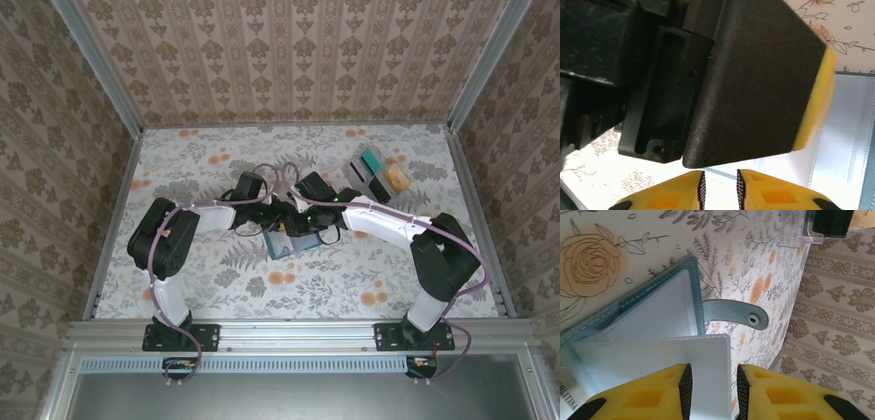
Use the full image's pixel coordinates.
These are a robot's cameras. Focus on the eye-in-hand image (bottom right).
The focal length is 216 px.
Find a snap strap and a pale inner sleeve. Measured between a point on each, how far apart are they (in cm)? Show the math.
Snap strap: pixel (739, 315), depth ≈ 16.5 cm
Pale inner sleeve: pixel (670, 355), depth ≈ 9.0 cm
Difference in the image plane ≈ 4.0 cm
Depth difference = 16.5 - 9.0 = 7.5 cm
Straight-line distance = √(difference in the image plane² + depth difference²) = √(4.0² + 7.5²) = 8.5 cm
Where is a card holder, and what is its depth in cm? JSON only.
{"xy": [615, 314], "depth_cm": 10.0}
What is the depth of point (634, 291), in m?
0.109
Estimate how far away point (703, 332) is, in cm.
16.9
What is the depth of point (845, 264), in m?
0.573
